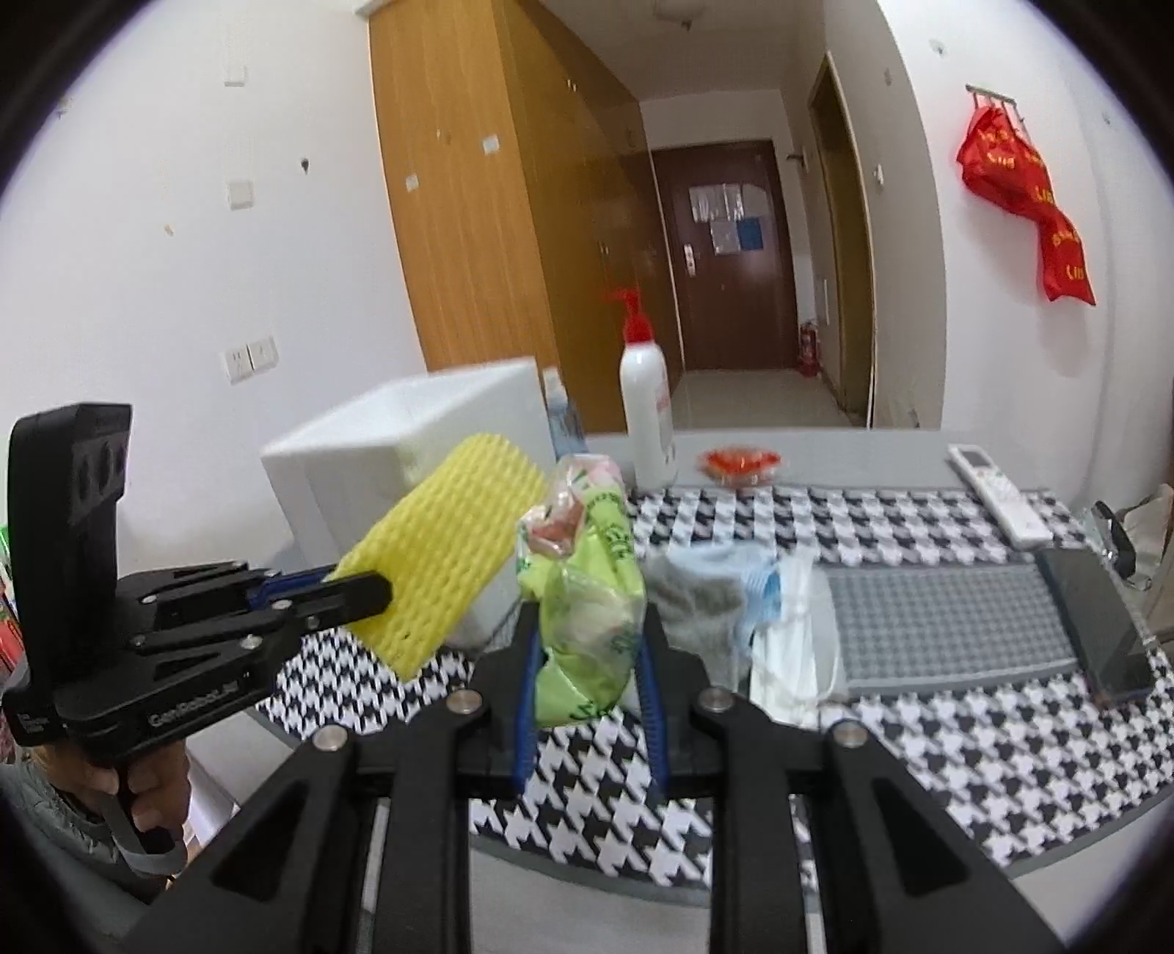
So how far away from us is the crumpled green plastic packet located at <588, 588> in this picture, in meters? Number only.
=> 0.098
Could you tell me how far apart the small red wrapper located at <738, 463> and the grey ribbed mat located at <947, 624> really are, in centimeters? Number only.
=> 26.1
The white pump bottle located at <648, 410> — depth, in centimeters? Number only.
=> 41.7
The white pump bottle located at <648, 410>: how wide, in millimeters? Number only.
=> 46
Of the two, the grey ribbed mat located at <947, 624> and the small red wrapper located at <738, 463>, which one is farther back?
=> small red wrapper
